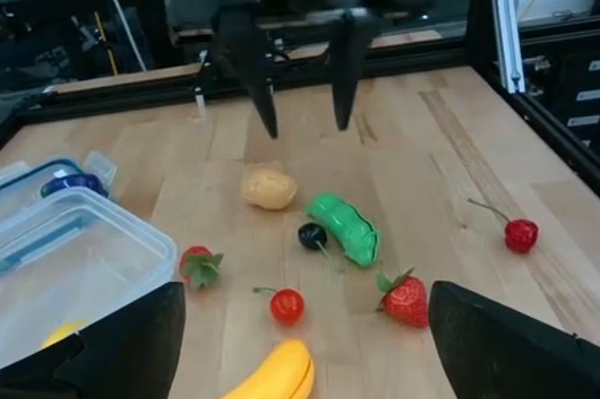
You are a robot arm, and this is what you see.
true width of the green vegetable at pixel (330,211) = 3 centimetres
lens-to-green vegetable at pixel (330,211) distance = 38 centimetres
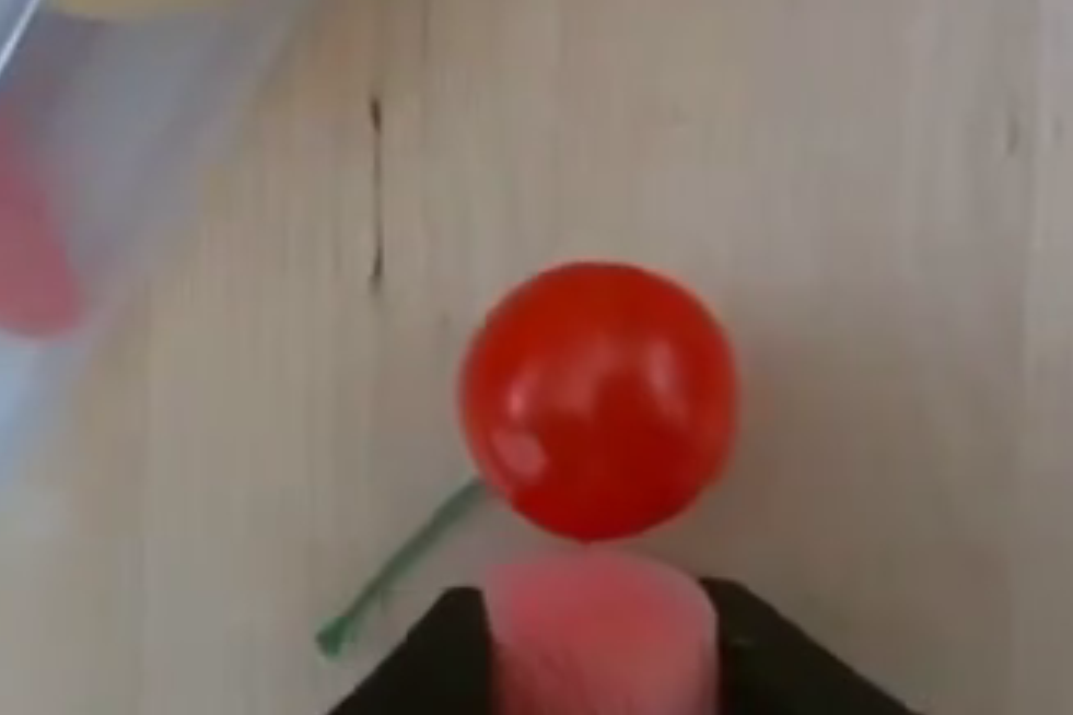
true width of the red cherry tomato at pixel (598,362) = 2 centimetres
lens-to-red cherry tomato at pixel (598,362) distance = 9 centimetres
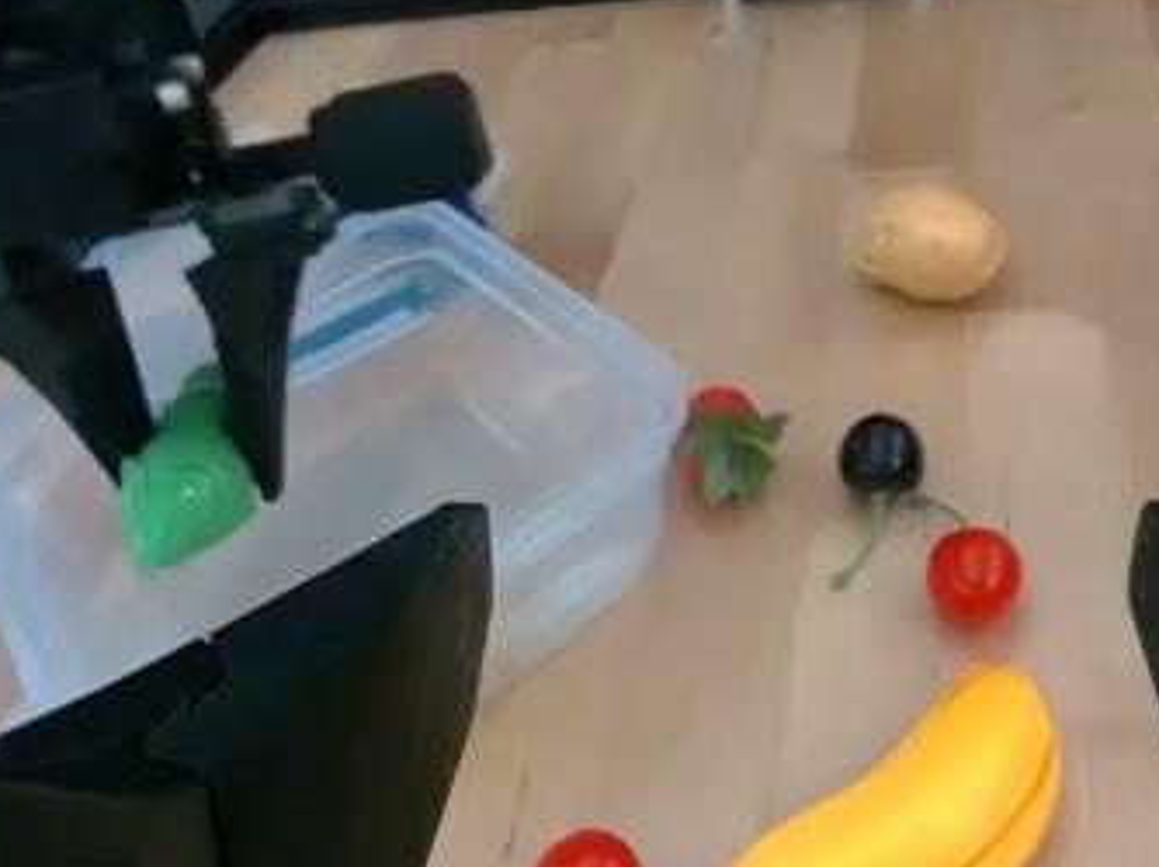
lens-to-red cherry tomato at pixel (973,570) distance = 30 centimetres
